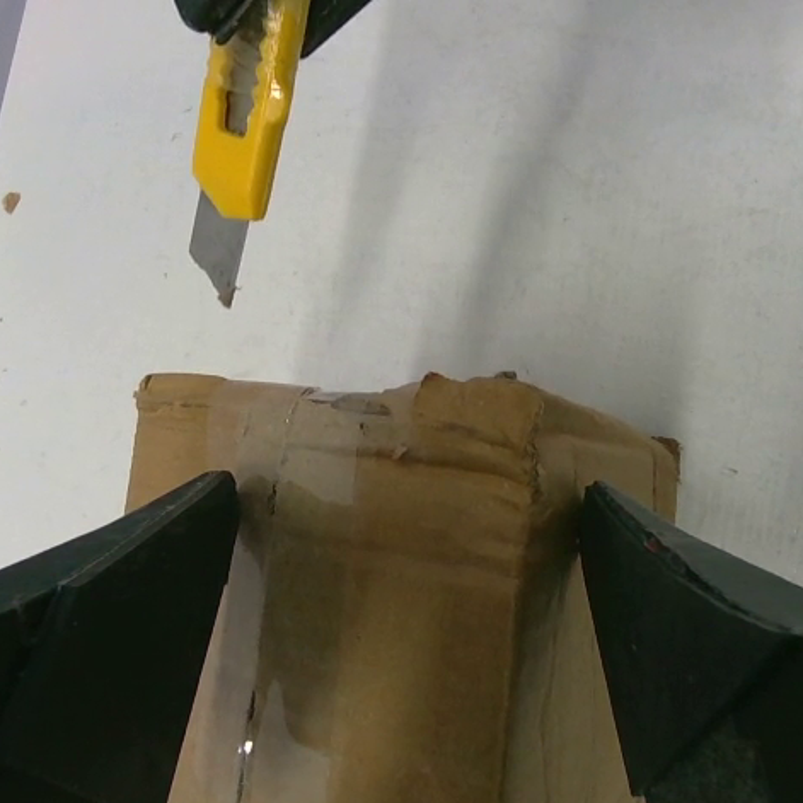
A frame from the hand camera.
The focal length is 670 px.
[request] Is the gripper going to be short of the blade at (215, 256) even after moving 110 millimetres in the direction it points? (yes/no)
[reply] no
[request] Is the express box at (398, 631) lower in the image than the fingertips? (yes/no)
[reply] Yes.
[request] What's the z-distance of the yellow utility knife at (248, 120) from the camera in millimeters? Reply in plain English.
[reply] 141 millimetres.
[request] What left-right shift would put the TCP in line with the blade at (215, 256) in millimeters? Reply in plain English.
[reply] Best guess: 46 millimetres to the left.
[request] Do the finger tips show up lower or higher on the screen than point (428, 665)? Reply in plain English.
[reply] In the picture, the finger tips appear higher than point (428, 665).
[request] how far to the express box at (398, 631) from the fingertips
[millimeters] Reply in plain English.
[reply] roughly 34 millimetres
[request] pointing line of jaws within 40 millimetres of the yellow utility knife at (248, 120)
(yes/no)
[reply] no
